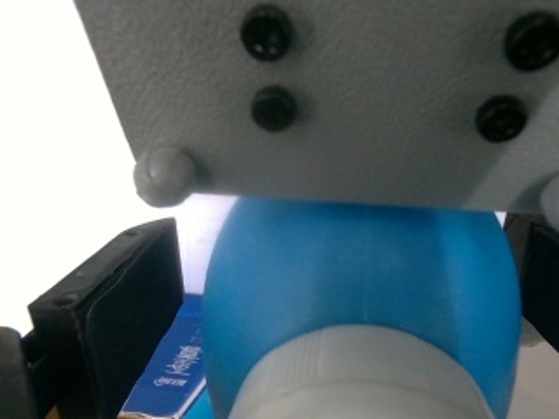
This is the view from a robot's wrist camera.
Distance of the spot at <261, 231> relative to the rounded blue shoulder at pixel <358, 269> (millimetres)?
21
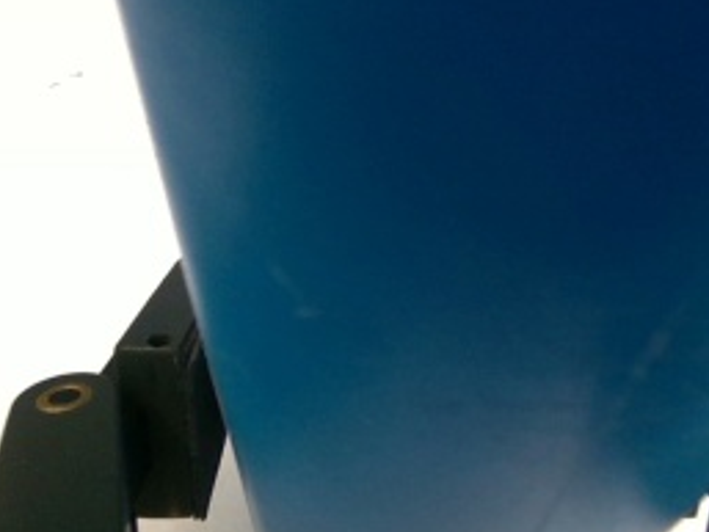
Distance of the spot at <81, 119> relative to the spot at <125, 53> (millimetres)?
47
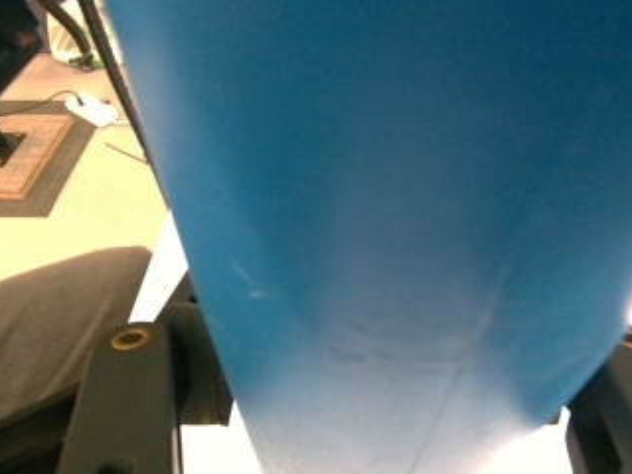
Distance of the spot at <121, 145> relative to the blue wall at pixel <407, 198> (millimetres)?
1673
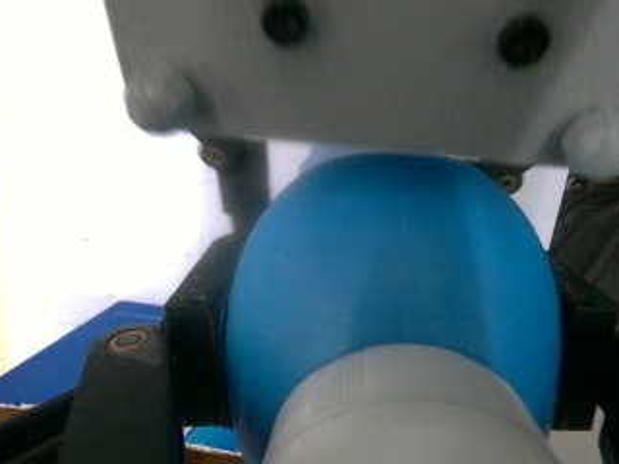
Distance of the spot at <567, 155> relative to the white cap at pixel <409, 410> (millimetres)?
46
